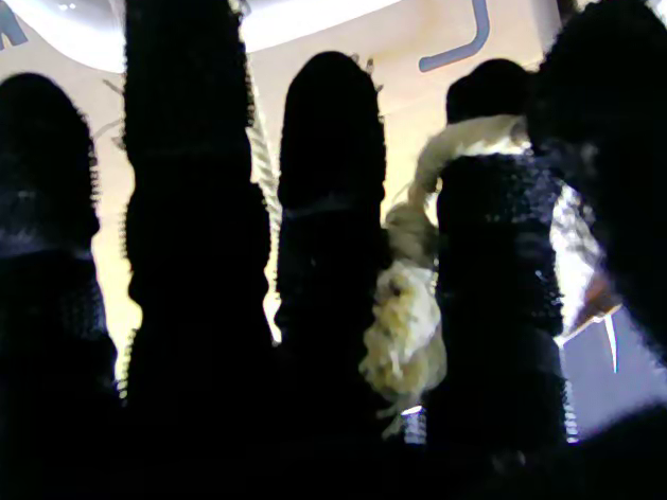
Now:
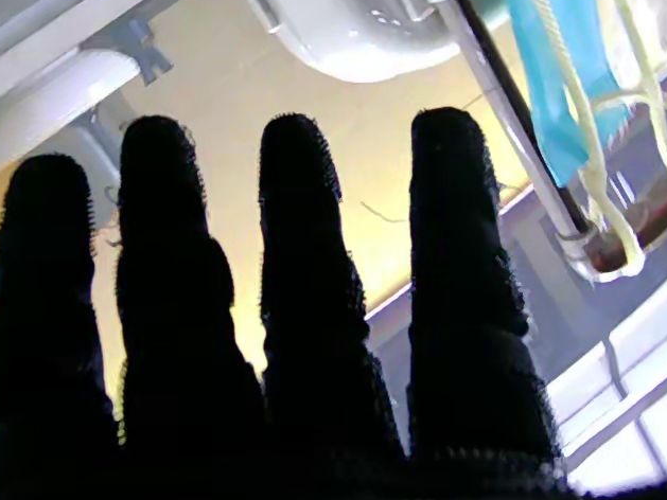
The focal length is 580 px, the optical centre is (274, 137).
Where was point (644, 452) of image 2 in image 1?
out of view
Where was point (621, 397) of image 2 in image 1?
out of view
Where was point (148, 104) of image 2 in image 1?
out of view
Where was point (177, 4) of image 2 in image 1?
out of view
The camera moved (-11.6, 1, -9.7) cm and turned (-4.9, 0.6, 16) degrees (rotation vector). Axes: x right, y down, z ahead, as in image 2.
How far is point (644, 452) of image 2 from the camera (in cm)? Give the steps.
In image 1: out of view, so can't triangulate
Depth ≈ 70.5 cm
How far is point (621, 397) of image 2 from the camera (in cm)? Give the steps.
In image 1: out of view, so can't triangulate
Depth ≈ 68.4 cm
